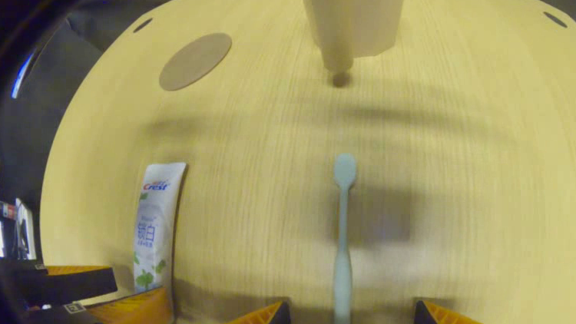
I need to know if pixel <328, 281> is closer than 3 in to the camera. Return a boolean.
false
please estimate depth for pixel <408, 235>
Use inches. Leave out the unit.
5.3
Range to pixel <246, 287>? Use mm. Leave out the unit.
151
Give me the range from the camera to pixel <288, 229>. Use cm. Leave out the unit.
15.7
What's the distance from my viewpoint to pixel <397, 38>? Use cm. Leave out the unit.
19.7
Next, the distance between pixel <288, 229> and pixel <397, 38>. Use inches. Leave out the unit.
8.6
